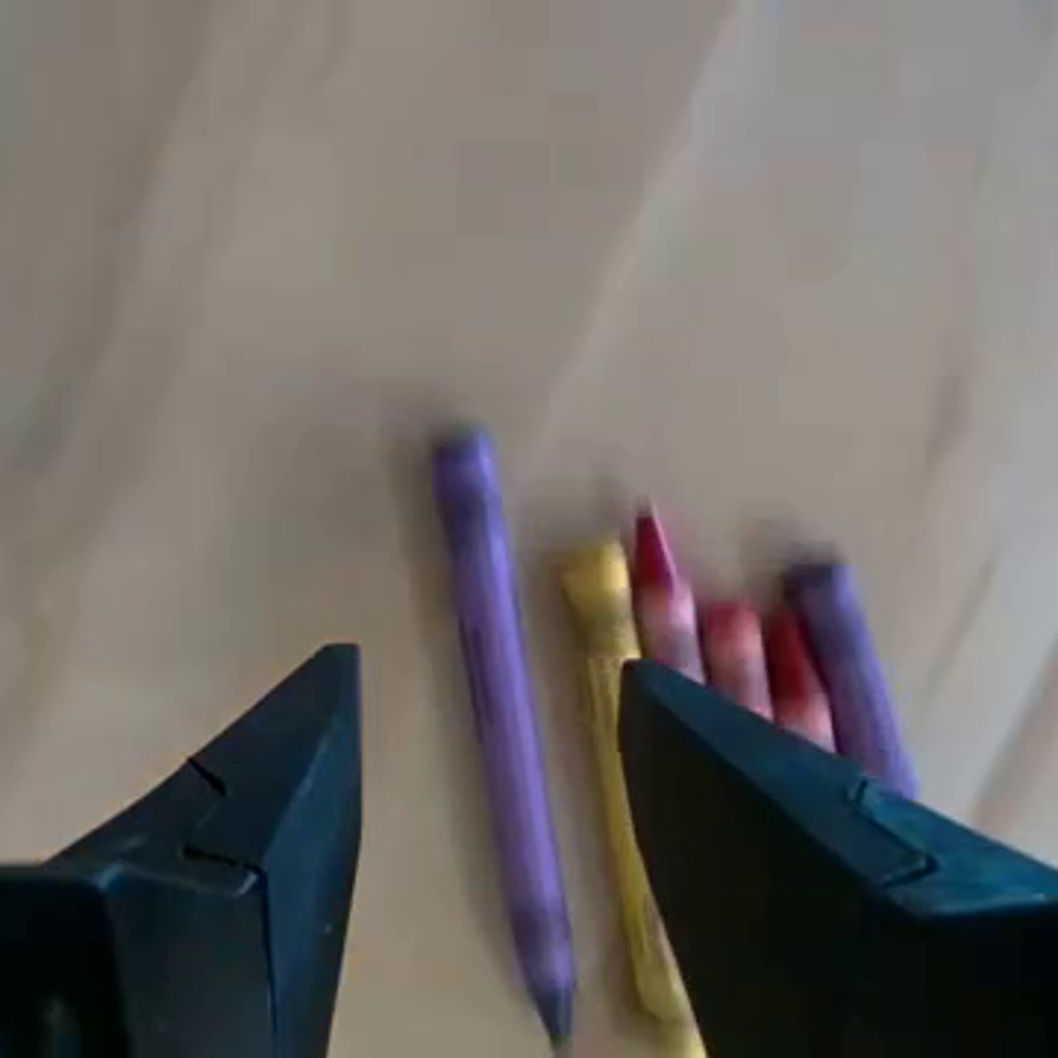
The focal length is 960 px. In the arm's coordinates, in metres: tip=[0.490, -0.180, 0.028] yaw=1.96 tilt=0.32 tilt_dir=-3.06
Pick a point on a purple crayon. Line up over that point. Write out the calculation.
Purple crayon: at (462, 454)
Where the gripper would land: (482, 652)
Gap right in the image: about -0.003 m
Gap up in the image: about 0.027 m
Image right, in the arm's axes = (cos(yaw), sin(yaw)) = (cos(1.96), sin(1.96)) = (-0.379, 0.925)
Image up, in the arm's axes = (-sin(yaw), cos(yaw)) = (-0.925, -0.379)
Move = gap right * image right + gap up * image up = -0.003 * (-0.379, 0.925) + 0.027 * (-0.925, -0.379) = (-0.024, -0.013) m
Goal = tip + move = (0.490, -0.180) + (-0.024, -0.013) = (0.466, -0.193) m
Length of the move = sqrt((-0.024)^2 + (-0.013)^2) = 0.027 m
Lined up before the move (within 0.02 m)? 0.027 >= 0.02, so no
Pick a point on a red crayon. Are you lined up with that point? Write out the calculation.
Red crayon: at (783, 642)
Where the gripper would land: (482, 652)
Gap right in the image: about 0.044 m
Gap up in the image: about 0.000 m
Image right, in the arm's axes = (cos(yaw), sin(yaw)) = (cos(1.96), sin(1.96)) = (-0.379, 0.925)
Image up, in the arm's axes = (-sin(yaw), cos(yaw)) = (-0.925, -0.379)
Move = gap right * image right + gap up * image up = 0.044 * (-0.379, 0.925) + 0.000 * (-0.925, -0.379) = (-0.017, 0.041) m
Goal = tip + move = (0.490, -0.180) + (-0.017, 0.041) = (0.473, -0.139) m
Length of the move = sqrt((-0.017)^2 + 0.041^2) = 0.044 m
Lined up (within 0.02 m)? 0.044 >= 0.02, so no
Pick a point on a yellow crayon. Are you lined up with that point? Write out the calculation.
Yellow crayon: at (595, 574)
Where the gripper would land: (482, 652)
Gap right in the image: about 0.015 m
Gap up in the image: about 0.011 m
Image right, in the arm's axes = (cos(yaw), sin(yaw)) = (cos(1.96), sin(1.96)) = (-0.379, 0.925)
Image up, in the arm's axes = (-sin(yaw), cos(yaw)) = (-0.925, -0.379)
Move = gap right * image right + gap up * image up = 0.015 * (-0.379, 0.925) + 0.011 * (-0.925, -0.379) = (-0.016, 0.010) m
Goal = tip + move = (0.490, -0.180) + (-0.016, 0.010) = (0.474, -0.170) m
Length of the move = sqrt((-0.016)^2 + 0.010^2) = 0.019 m
Lined up (within 0.02 m)? 0.019 < 0.02, so yes
